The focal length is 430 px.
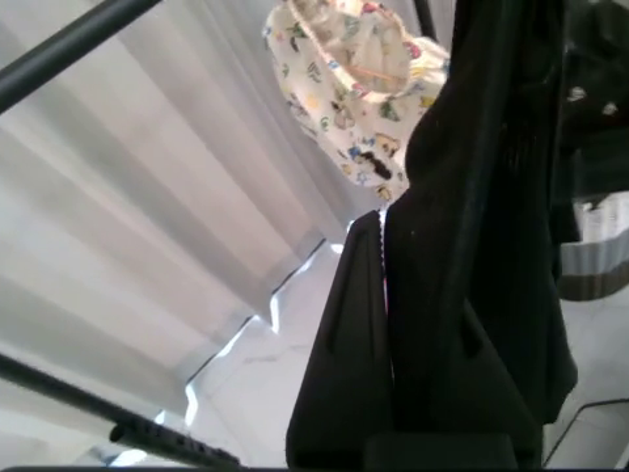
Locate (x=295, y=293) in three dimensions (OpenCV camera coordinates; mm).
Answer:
(-64, 214, 1591)

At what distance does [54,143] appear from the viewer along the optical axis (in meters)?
0.973

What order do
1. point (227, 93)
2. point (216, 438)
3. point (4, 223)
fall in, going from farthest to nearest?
point (216, 438)
point (227, 93)
point (4, 223)

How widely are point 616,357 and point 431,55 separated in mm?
940

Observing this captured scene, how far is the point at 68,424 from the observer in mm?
1272

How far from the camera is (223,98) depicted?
116.4 cm

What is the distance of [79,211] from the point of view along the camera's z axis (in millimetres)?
1076

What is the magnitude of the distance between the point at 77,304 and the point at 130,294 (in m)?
0.133

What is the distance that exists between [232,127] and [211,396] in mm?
894

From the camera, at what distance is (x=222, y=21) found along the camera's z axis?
1051mm

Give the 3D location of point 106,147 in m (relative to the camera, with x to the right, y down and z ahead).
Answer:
(-0.489, -0.210, 1.047)

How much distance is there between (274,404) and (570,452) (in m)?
0.870

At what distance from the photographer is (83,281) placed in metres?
1.162

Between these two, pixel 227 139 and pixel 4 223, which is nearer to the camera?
pixel 4 223

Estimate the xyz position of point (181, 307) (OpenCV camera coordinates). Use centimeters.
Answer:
(-41.9, 23.0, 139.2)

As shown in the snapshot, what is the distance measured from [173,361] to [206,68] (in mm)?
947

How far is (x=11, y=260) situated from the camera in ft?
3.372

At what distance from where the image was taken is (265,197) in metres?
1.406

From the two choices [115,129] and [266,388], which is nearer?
[115,129]

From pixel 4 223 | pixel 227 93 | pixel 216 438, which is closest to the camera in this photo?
pixel 4 223

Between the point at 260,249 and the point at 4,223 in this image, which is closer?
the point at 4,223

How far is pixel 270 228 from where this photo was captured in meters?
1.488

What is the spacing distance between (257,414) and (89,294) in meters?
0.615
